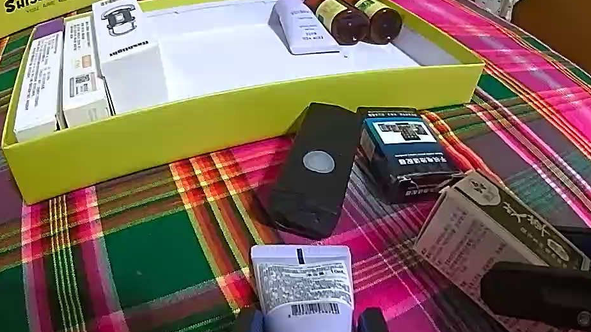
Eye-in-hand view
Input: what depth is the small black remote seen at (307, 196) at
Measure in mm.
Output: It's roughly 147 millimeters from the lens.
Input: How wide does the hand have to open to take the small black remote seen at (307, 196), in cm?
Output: 2.6 centimeters, roughly.
